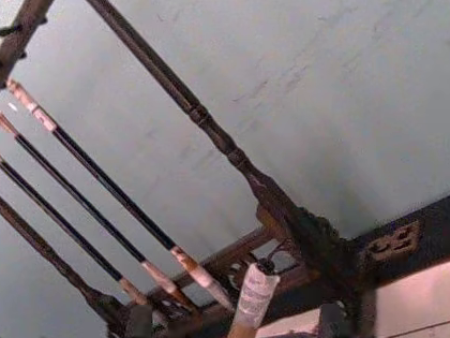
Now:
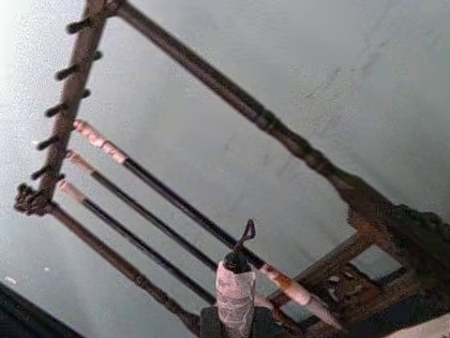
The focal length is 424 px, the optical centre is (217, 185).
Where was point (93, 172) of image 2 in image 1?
[17, 135]
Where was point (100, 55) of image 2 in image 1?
[46, 20]
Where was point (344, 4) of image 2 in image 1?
[280, 26]
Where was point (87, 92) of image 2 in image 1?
[24, 55]
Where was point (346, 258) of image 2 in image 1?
[249, 248]
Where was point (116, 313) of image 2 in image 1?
[5, 287]
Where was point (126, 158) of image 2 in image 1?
[56, 127]
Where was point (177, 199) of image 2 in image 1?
[101, 174]
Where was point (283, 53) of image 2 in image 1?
[220, 56]
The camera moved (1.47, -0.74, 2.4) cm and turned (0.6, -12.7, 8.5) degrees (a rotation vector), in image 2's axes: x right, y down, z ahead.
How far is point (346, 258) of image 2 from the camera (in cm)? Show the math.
Match in image 1: (249, 248)
Lens distortion: small
With the camera's turn undone = (249, 248) rotated by (-0.6, 12.7, -8.5) degrees = (356, 243)
Disparity in y = 243 − 258 = -15 px
Pixels from centre = 243 − 185 = 58 px
Depth = (focal length × move down − pixels from centre × move ahead) / disparity = (424 × (-0.74) − 58 × 2.4) / (-15) = (-313.76 − 139.2) / (-15) = -452.96 / (-15) = 30.2 cm
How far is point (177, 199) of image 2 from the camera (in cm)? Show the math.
Match in image 1: (101, 174)
Lens distortion: small
With the camera's turn undone = (101, 174) rotated by (-0.6, 12.7, -8.5) degrees = (197, 189)
Disparity in x = 197 − 177 = 20 px
Pixels from centre = 197 − 217 = -20 px
Depth = (focal length × move right − pixels from centre × move ahead) / disparity = (424 × 1.47 − (-20) × 2.4) / 20 = (623.28 − (-48)) / 20 = 671.28 / 20 = 33.6 cm
